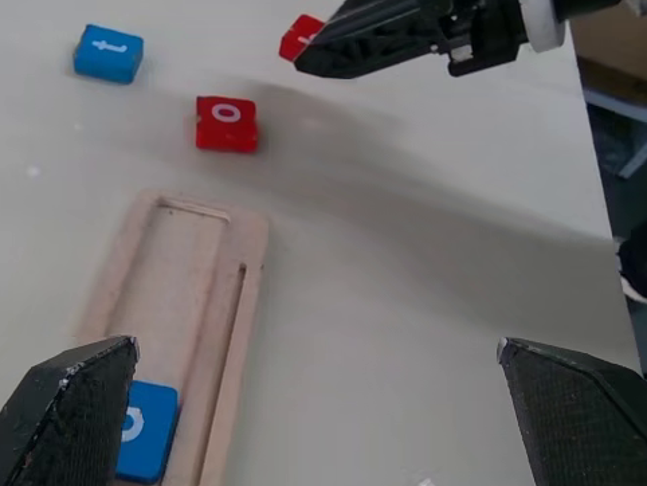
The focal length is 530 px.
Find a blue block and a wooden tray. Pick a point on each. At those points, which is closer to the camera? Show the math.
Blue block: at (108, 54), depth: about 26.6 cm
Wooden tray: at (177, 287), depth: about 20.1 cm
Compare the depths: 20.1 < 26.6
Closer: wooden tray
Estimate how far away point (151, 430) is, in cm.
16.0
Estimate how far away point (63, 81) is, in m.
0.264
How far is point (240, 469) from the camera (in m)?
0.168
